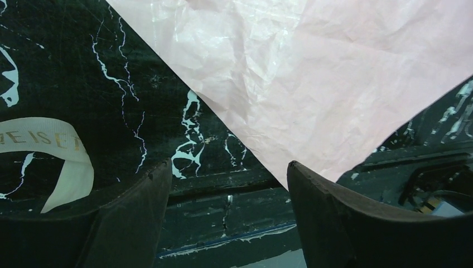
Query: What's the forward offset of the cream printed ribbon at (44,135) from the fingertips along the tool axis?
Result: 0.010 meters
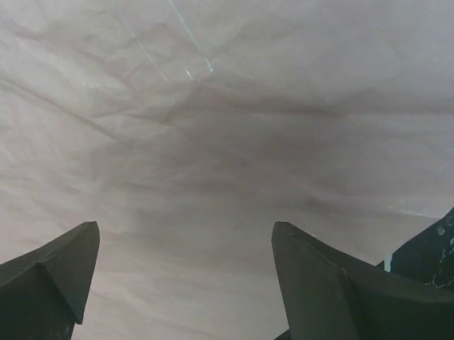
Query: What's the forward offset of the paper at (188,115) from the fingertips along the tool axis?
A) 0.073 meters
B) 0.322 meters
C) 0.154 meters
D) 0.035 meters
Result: D)
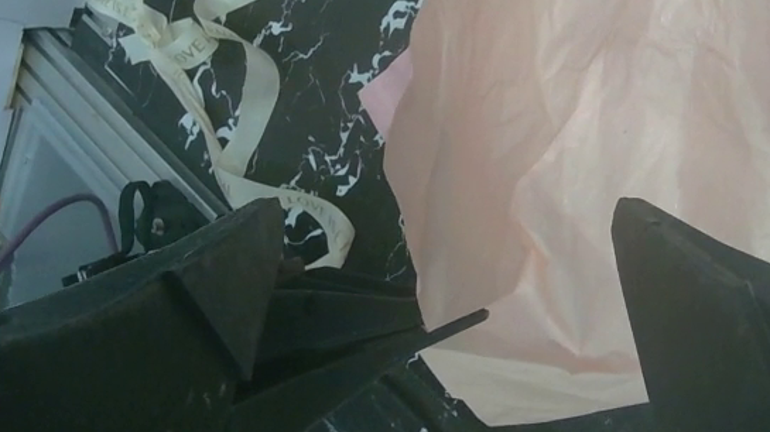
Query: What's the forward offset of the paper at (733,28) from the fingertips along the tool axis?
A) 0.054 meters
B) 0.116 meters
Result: B)
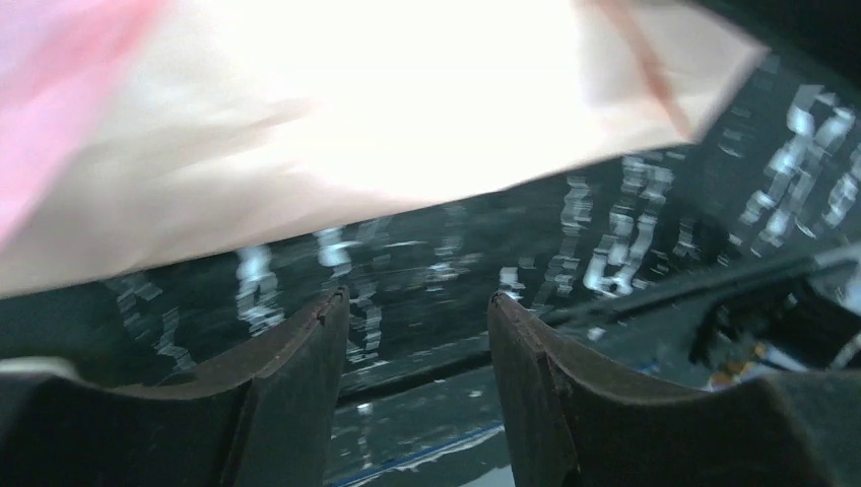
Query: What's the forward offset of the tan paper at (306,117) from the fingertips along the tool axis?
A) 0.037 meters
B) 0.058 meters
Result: B)
